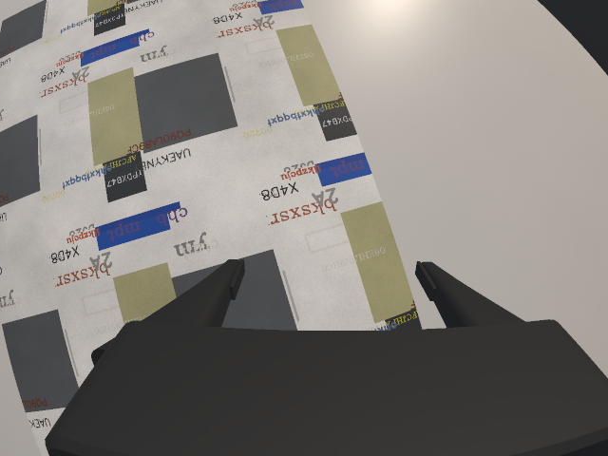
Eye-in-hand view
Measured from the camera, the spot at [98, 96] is 17cm away.
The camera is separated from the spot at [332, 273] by 17cm.
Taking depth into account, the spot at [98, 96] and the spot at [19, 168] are 6cm apart.
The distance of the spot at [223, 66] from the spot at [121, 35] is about 7cm.
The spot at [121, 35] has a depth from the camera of 18cm.
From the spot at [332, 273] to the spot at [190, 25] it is 16cm.
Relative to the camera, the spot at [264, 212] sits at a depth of 17cm.
